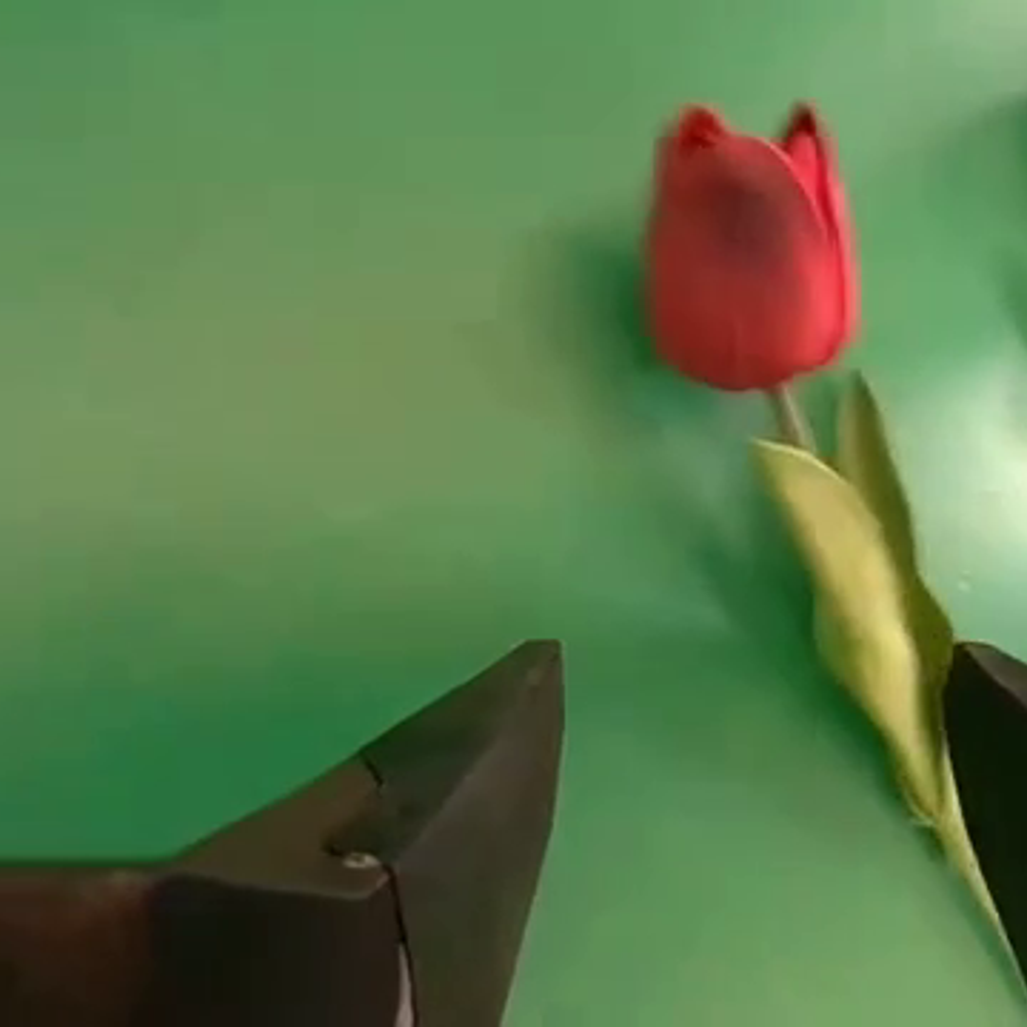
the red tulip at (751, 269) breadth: 0.034 m
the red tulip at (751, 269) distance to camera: 0.153 m
